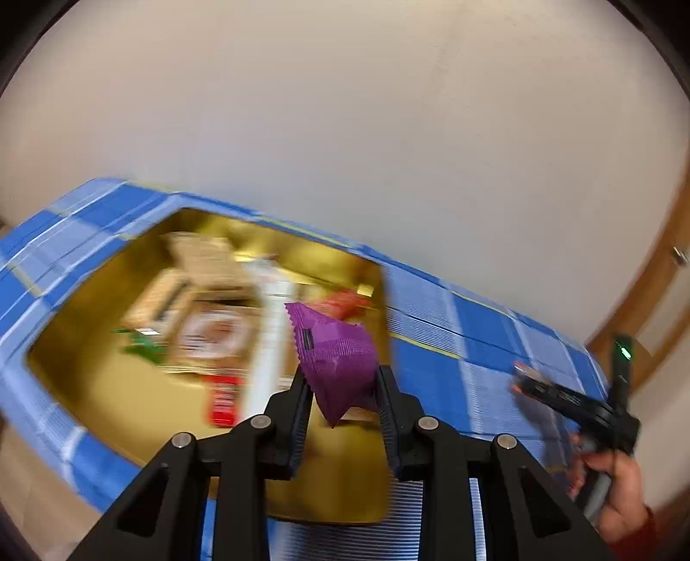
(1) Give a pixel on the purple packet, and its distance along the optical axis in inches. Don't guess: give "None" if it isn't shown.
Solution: 337,362, 4.1 in
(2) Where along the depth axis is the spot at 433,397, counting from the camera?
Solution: Depth: 9.4 in.
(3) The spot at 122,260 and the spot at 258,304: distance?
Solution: Close to 6.3 in.
